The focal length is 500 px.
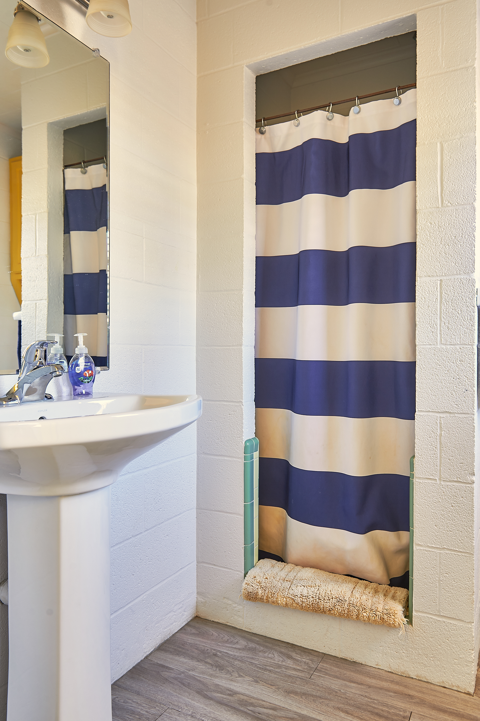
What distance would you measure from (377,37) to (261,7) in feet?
1.43

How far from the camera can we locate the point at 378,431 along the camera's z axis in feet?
5.74

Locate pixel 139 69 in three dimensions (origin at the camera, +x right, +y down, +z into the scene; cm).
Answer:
(-32, -93, 160)

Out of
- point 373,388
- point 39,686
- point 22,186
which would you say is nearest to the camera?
point 39,686

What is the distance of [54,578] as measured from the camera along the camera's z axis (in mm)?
1007

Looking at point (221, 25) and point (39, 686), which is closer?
point (39, 686)

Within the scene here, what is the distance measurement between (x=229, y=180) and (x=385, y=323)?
2.50 ft

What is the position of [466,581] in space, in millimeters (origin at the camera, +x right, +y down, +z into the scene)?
(655, 641, 1457)

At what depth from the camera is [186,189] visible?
72.5 inches

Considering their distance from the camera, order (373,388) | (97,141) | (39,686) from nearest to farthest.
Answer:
(39,686), (97,141), (373,388)

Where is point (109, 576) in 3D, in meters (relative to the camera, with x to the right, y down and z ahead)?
(-0.31, 0.51, 1.18)

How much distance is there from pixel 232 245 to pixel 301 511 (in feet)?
3.27

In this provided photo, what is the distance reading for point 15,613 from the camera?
41.2 inches

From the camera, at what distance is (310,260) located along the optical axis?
5.91ft

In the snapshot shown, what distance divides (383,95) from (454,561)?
5.97 ft

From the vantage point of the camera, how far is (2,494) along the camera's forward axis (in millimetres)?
1225

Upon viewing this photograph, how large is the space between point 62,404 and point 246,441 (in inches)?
33.0

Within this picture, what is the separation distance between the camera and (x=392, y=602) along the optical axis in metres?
1.55

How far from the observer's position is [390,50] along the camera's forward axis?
215cm

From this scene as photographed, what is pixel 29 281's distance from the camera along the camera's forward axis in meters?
1.24

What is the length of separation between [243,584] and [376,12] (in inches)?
75.8

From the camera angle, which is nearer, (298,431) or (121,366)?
(121,366)

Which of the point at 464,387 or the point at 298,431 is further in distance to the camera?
the point at 298,431
